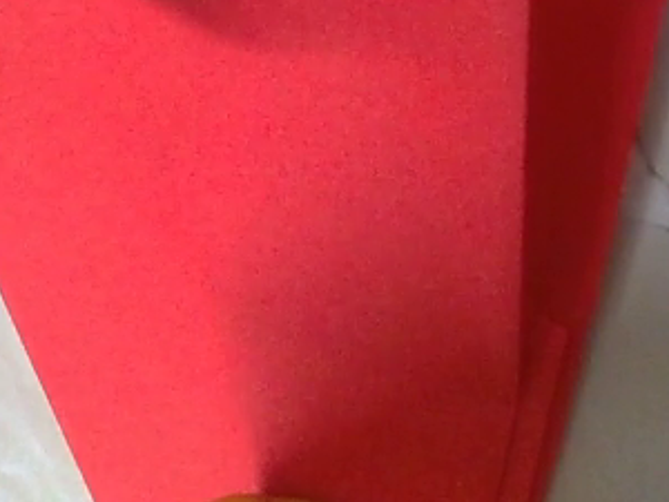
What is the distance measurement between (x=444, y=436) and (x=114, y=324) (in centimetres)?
4.3

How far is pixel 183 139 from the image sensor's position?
85 millimetres

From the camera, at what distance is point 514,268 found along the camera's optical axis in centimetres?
6.8

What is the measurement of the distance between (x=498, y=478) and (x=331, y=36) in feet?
0.128

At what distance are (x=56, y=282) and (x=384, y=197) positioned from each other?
51 mm

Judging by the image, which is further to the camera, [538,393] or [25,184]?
[25,184]

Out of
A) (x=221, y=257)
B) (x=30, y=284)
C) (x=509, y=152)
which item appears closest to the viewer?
(x=509, y=152)

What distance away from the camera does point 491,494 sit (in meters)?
0.076

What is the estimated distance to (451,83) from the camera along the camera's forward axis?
0.067m

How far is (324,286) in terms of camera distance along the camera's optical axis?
0.080 meters

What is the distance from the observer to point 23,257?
4.33 inches

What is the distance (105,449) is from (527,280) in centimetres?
6.3

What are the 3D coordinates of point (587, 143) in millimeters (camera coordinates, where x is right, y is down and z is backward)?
(18, -8, -63)

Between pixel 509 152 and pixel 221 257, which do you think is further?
pixel 221 257

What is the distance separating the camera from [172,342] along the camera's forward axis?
9.5 centimetres

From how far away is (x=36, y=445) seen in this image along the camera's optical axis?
0.121 metres

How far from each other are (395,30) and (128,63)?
0.106 feet

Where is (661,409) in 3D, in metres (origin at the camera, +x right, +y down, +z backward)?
(0.024, 0.012, -0.067)

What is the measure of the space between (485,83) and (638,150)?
0.46 inches

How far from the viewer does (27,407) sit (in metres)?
0.120

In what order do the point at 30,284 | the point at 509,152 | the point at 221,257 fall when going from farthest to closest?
1. the point at 30,284
2. the point at 221,257
3. the point at 509,152

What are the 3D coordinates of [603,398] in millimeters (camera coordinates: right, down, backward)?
(21, 11, -70)

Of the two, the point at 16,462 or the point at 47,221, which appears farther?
the point at 16,462
